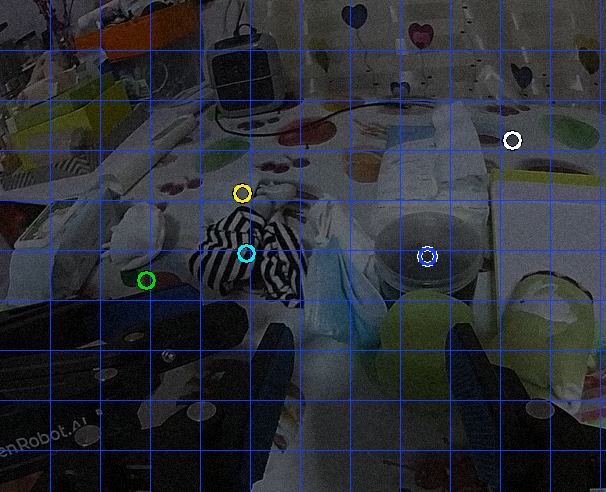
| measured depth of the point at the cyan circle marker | 31.5 centimetres |
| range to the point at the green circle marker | 36.9 centimetres |
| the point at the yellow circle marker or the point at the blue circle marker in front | the point at the blue circle marker |
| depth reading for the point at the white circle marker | 43.4 centimetres |
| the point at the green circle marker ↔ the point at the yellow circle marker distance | 12.9 centimetres |
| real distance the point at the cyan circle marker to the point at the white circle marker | 35.4 centimetres |
